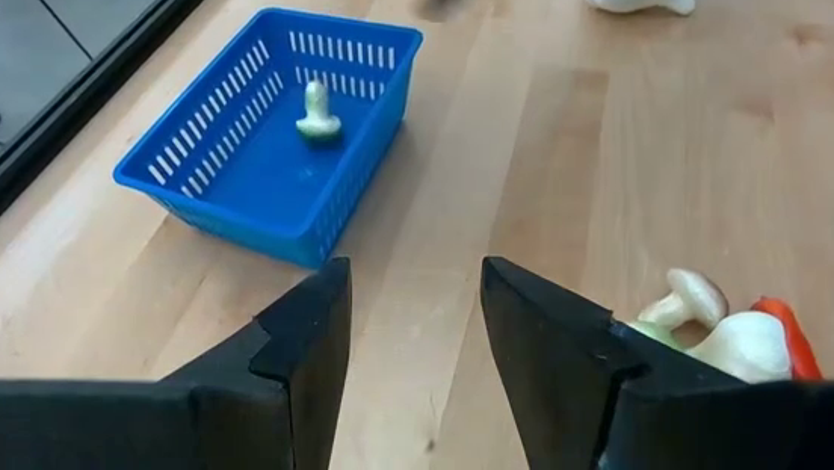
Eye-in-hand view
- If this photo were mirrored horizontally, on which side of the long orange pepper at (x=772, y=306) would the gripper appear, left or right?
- Right.
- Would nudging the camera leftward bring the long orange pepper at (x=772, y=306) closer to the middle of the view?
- No.
